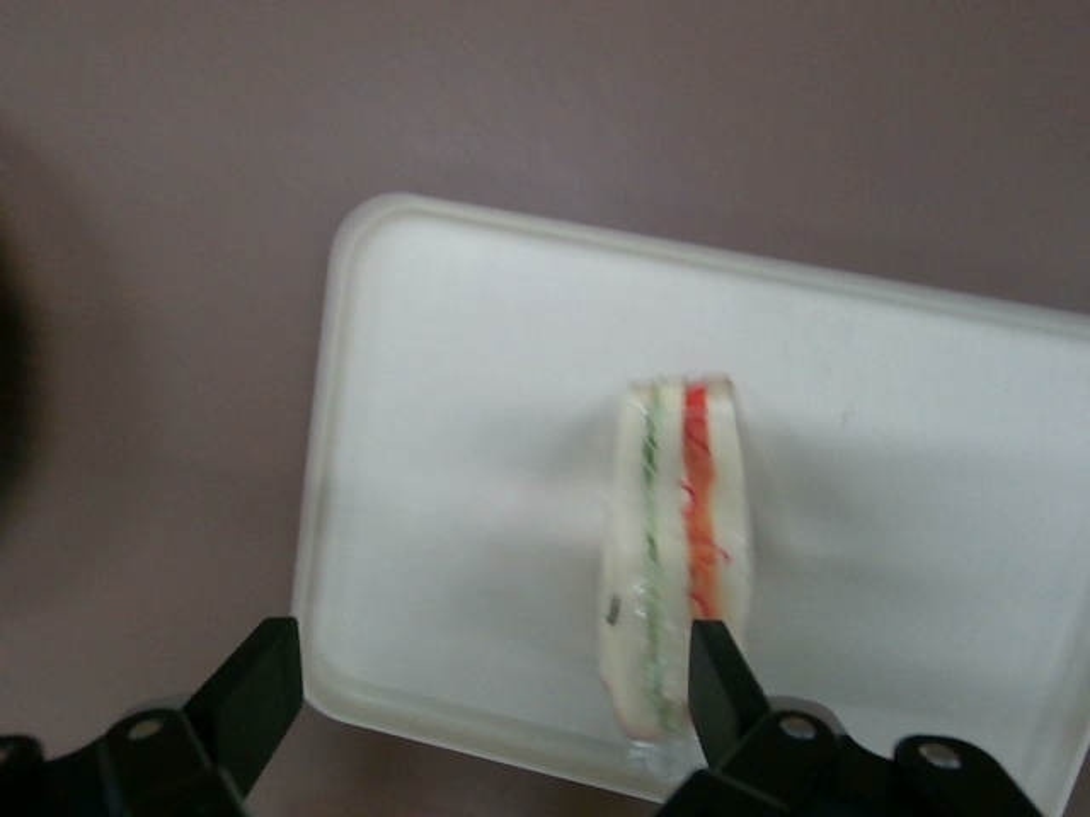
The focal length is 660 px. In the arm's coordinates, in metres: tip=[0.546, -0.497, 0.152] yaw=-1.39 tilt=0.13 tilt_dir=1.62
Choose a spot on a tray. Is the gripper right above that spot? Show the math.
Tray: at (913, 421)
Where the gripper would land: (564, 478)
Gap right in the image ≈ 0.156 m
Gap up in the image ≈ 0.029 m
Image right, in the arm's axes = (cos(yaw), sin(yaw)) = (cos(-1.39), sin(-1.39)) = (0.180, -0.984)
Image up, in the arm's axes = (-sin(yaw), cos(yaw)) = (0.984, 0.180)
Move = gap right * image right + gap up * image up = 0.156 * (0.180, -0.984) + 0.029 * (0.984, 0.180) = (0.057, -0.148) m
Target = tip + move = (0.546, -0.497) + (0.057, -0.148) = (0.603, -0.645) m
Distance to move = sqrt(0.057^2 + (-0.148)^2) = 0.159 m
Lined up (within 0.02 m)? 0.159 >= 0.02, so no
